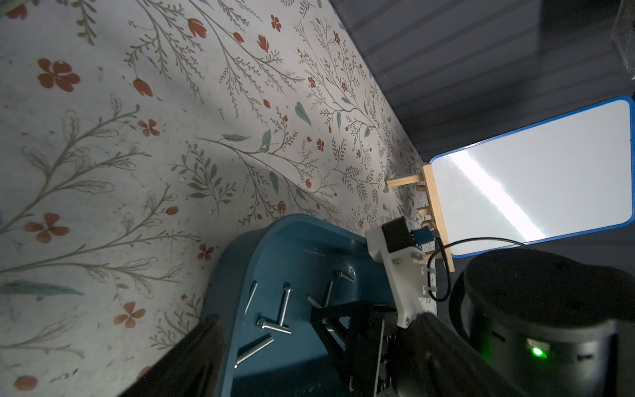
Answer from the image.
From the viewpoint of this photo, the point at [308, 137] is 281 millimetres away.
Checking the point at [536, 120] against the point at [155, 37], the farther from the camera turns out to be the point at [536, 120].
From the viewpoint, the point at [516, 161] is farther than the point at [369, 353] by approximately 222 millimetres.
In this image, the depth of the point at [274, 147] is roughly 237 millimetres.
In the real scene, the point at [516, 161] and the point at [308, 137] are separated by 375 millimetres, point to point.
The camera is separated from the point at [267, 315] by 204 millimetres.
